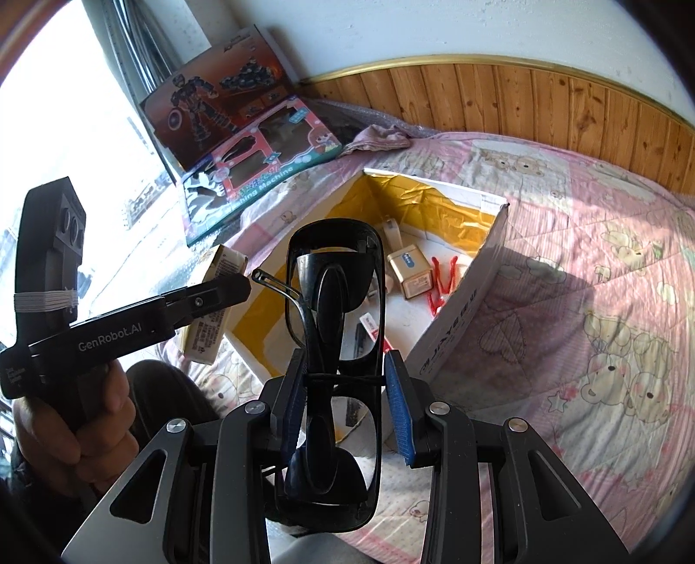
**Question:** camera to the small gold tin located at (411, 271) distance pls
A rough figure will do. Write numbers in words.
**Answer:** Three hundred thirty millimetres.

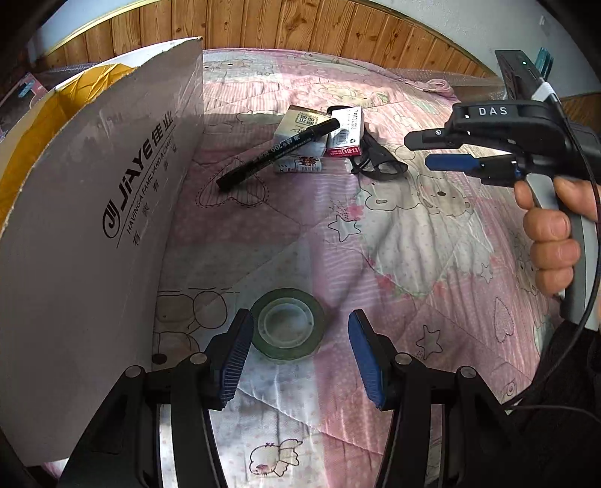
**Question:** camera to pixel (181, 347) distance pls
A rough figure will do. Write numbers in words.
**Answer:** One hundred twenty-nine millimetres.

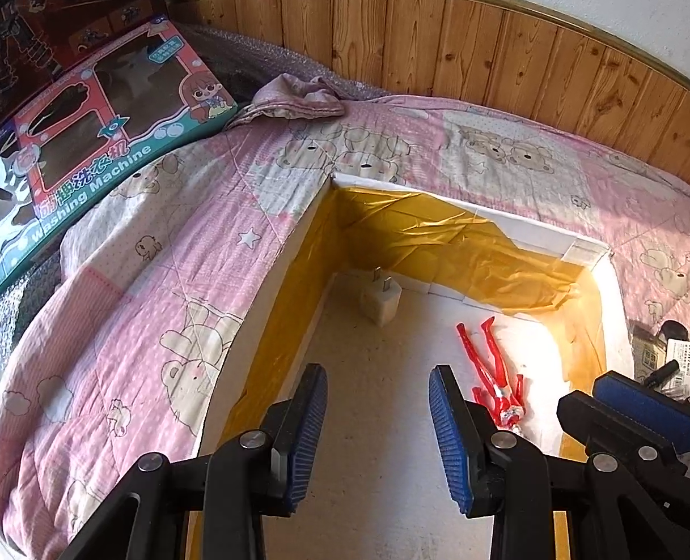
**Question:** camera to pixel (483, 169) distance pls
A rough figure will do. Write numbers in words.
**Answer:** Four hundred forty-six millimetres.

